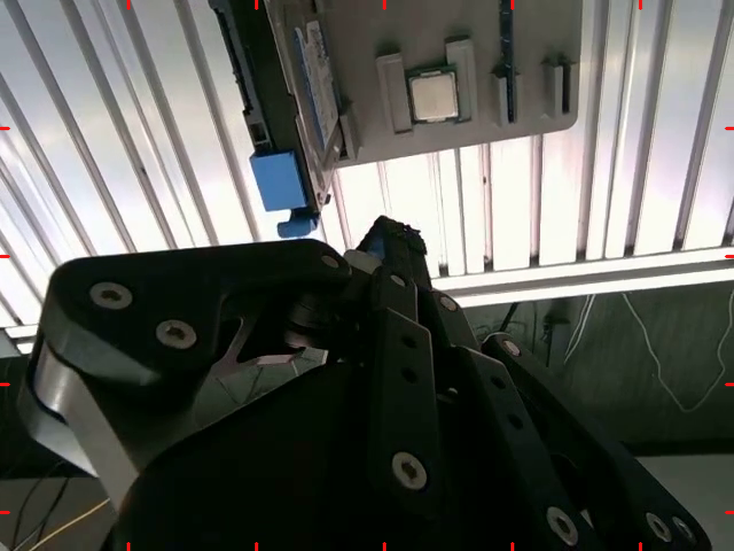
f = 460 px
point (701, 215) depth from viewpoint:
14.7 inches.
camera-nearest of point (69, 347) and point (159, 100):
Point (69, 347).
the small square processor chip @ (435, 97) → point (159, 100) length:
8.2 inches.
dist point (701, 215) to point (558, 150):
5.5 inches.
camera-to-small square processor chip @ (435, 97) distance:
12.5 inches.
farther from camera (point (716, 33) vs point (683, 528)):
Point (716, 33).
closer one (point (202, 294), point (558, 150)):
Point (202, 294).
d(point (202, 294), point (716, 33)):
15.1 inches.
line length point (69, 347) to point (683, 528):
4.2 inches.
